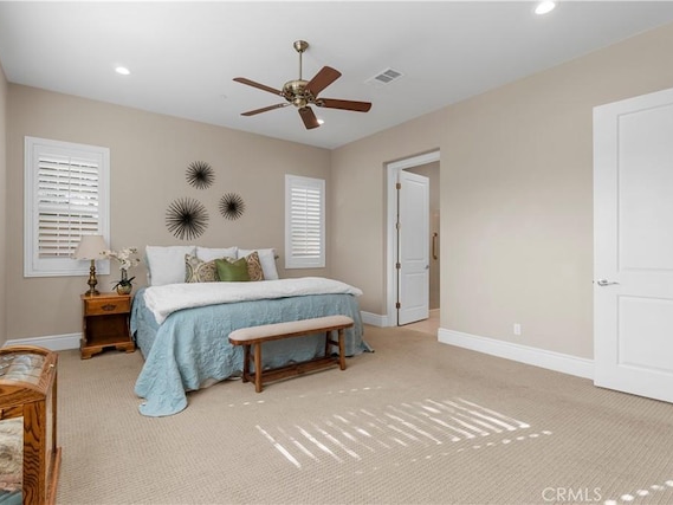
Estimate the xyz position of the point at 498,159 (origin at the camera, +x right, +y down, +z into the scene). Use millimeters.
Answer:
(1707, -988, 3897)

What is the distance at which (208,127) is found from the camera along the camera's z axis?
4.91 meters

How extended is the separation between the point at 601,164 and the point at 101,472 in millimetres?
3998

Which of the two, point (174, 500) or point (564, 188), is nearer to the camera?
point (174, 500)

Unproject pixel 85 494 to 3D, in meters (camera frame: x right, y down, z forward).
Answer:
(-1.16, 1.12, 1.64)

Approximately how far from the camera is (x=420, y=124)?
186 inches

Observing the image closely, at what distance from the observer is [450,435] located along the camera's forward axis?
224 cm

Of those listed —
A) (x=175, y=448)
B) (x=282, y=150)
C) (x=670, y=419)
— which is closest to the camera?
(x=175, y=448)

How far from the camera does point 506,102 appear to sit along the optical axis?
3.82 meters

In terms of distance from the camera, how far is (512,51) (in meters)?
3.20

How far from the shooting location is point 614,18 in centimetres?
277

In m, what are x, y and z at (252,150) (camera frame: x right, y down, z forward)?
(-1.24, -1.50, 5.31)

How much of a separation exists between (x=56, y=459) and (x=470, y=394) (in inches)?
106

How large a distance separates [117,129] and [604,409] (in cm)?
542

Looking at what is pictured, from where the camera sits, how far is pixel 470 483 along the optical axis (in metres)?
1.78

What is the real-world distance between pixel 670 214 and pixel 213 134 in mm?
4885

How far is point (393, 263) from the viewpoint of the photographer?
5350mm

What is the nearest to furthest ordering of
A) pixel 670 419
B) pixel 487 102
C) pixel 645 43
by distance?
pixel 670 419 → pixel 645 43 → pixel 487 102

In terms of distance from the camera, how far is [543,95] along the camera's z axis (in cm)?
354

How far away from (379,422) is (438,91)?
3.37 meters

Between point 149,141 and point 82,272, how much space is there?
176 centimetres

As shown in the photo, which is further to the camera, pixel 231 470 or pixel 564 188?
pixel 564 188

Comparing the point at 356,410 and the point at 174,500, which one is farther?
the point at 356,410
